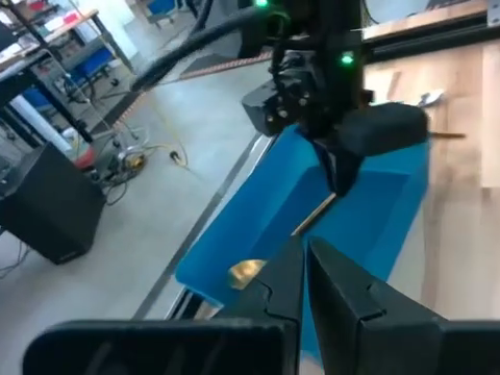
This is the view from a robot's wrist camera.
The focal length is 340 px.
(1) how much to nudge the hand left or right for the blue bin near (365, 224)
Tell me briefly.
Solution: For the blue bin near (365, 224): 90 mm right.
(2) Please report the distance between the lens and the blue bin near (365, 224). Tell me briefly.
Solution: Estimated at 374 mm.
